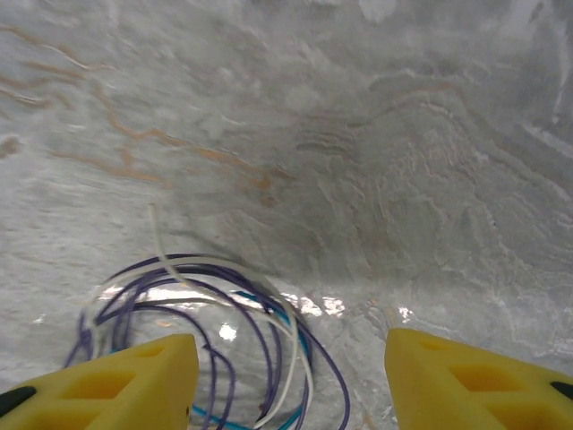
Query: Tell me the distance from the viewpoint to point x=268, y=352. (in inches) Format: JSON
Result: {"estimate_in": 5.4}
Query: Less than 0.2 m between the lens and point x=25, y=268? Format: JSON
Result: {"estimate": true}
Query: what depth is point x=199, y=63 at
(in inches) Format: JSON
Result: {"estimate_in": 4.7}
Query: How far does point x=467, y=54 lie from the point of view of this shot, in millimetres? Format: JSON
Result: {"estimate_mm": 112}
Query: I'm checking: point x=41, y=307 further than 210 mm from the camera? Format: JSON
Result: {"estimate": false}
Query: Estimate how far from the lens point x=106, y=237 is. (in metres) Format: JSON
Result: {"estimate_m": 0.135}
